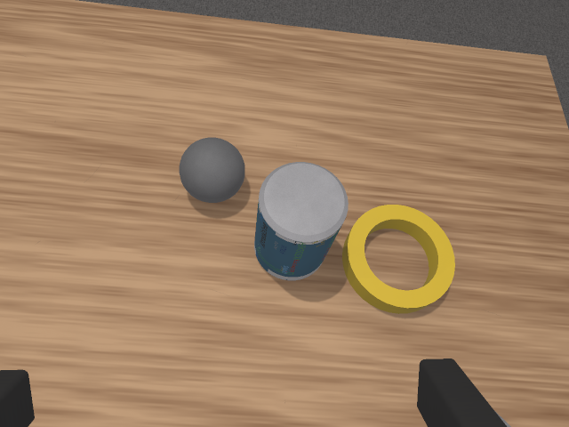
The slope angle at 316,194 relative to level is 0°.
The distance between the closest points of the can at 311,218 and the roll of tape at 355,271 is 2 centimetres.
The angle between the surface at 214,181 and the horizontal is 50°.
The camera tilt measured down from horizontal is 63°.
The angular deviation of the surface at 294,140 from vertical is 90°.
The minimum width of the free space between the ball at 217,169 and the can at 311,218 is 4 centimetres.
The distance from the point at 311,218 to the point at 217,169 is 12 centimetres.
